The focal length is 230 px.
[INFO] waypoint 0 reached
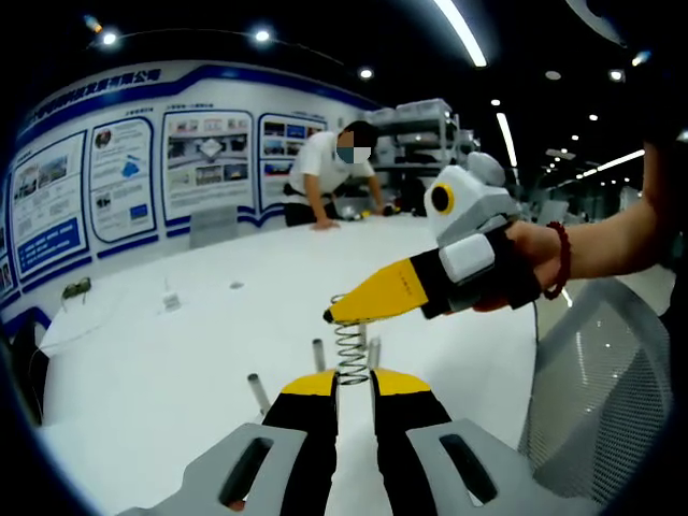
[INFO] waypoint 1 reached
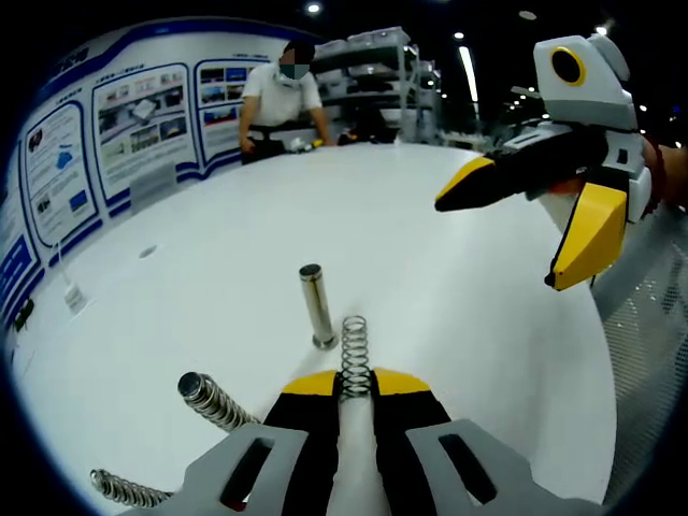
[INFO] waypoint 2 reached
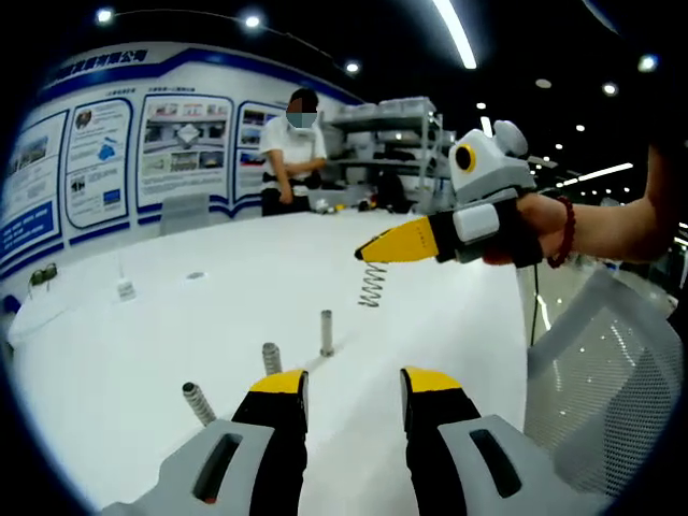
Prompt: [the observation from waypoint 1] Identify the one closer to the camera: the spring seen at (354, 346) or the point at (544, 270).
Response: the spring seen at (354, 346)

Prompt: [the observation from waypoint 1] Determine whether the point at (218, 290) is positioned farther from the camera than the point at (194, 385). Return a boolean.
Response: true

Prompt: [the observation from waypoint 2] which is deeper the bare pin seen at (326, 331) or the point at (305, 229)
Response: the point at (305, 229)

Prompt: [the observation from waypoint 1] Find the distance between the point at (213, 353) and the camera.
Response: around 0.13 metres

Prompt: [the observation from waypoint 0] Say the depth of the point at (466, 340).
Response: around 0.31 metres

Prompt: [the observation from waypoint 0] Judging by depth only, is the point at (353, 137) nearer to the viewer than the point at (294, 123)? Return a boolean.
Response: true

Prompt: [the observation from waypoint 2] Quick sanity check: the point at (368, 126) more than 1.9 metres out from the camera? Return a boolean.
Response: true

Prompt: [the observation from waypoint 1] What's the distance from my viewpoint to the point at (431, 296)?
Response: around 0.17 metres

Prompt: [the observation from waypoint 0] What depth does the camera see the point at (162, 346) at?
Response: around 0.27 metres

